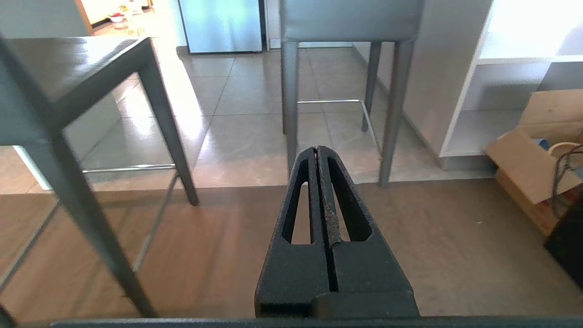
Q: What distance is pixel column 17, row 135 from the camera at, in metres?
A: about 0.397 metres
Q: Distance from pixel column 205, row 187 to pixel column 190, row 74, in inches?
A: about 52.0 inches
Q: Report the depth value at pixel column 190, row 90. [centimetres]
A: about 193.0 centimetres
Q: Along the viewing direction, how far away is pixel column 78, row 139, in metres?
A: about 1.298 metres
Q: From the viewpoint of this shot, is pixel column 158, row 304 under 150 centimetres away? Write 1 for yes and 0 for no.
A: 1
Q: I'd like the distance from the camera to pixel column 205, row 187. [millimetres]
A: about 1163 millimetres
